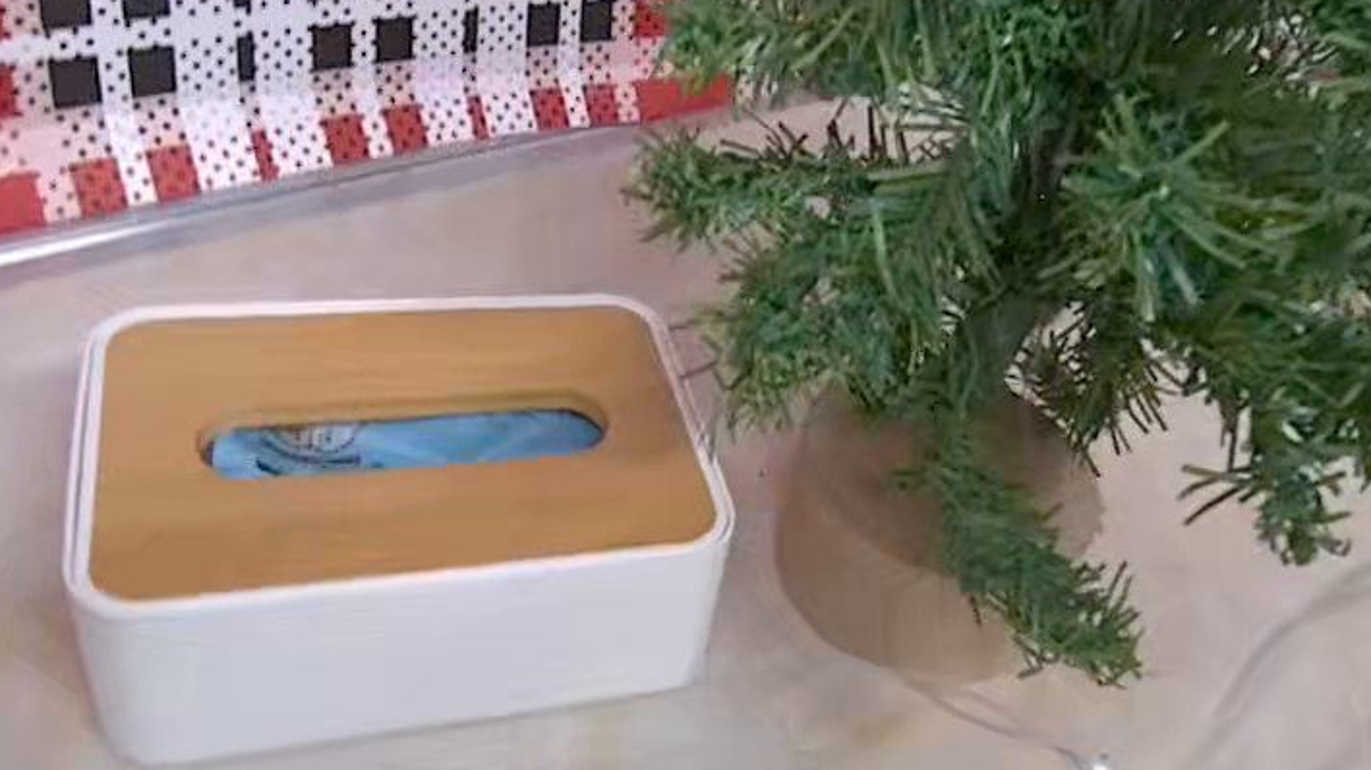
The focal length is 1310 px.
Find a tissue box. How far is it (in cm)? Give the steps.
Location: (283, 610)
Opposite edges: (65, 538), (734, 519)
Size in the image = √((734 - 65)² + (538 - 519)²) = 669 px
Real size ≈ 18.0 cm
Distance from the camera = focal length · real size / size in the image = 1310 · 18.0 / 669 = 35.2 cm
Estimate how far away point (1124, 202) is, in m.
0.28
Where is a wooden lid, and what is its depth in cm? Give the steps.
Location: (192, 376)
Opposite edges: (95, 461), (688, 438)
Size in the image = √((688 - 95)² + (461 - 438)²) = 593 px
Real size ≈ 16.9 cm
Distance from the camera = focal length · real size / size in the image = 1310 · 16.9 / 593 = 37.3 cm
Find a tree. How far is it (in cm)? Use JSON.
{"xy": [1147, 175], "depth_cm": 28.7}
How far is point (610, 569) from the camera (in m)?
0.38
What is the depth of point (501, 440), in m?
0.40
